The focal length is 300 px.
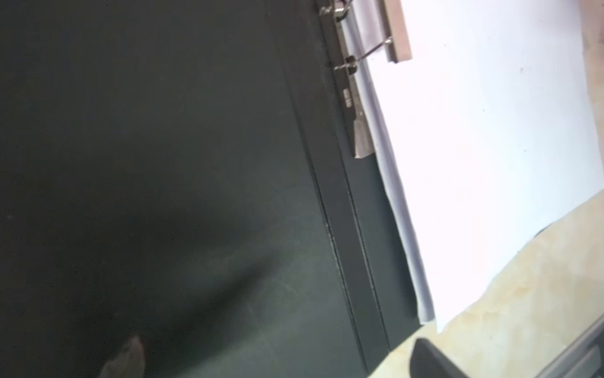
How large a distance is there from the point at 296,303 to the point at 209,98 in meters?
0.094

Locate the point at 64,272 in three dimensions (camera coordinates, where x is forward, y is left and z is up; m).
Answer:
(0.097, 0.082, -0.027)

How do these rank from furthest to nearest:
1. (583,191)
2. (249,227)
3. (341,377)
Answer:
(583,191) > (341,377) > (249,227)

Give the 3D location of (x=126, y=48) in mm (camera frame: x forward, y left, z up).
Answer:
(102, 63, 47)

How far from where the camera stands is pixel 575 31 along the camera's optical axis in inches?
9.69

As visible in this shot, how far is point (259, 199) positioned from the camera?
0.130 meters

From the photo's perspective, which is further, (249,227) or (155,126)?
(249,227)

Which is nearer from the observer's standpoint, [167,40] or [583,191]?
[167,40]

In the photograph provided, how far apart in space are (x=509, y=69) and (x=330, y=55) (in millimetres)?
139

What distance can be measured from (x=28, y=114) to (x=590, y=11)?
387mm

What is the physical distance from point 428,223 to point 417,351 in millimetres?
97

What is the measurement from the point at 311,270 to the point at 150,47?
0.111 m

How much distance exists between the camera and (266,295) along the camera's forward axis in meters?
0.134

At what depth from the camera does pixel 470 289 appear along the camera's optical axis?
0.646ft

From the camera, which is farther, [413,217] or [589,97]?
[589,97]

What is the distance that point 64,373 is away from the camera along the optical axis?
9.9 cm

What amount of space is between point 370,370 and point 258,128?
0.438ft

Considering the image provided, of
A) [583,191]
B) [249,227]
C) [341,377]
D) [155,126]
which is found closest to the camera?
[155,126]

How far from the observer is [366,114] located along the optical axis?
0.505 feet

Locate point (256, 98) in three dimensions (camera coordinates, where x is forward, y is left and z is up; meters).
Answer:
(0.127, 0.020, 0.036)

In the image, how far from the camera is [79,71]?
0.095 m

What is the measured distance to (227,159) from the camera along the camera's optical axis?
4.81 inches

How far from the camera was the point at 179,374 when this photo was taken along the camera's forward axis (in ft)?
0.387
